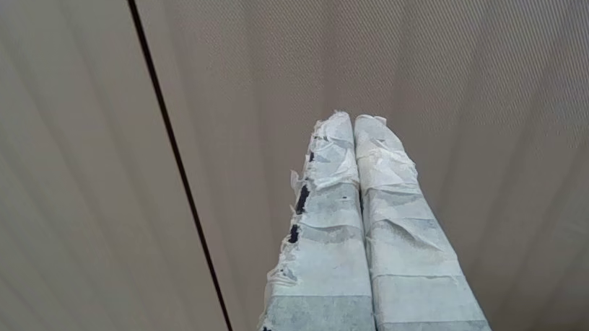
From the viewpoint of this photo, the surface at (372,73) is 252 millimetres away.
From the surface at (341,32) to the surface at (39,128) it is 190 millimetres.
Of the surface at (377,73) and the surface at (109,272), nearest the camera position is the surface at (377,73).
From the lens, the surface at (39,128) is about 287 millimetres away.
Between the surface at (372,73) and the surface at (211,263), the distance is 228 millimetres.
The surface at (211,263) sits 399 millimetres from the camera.
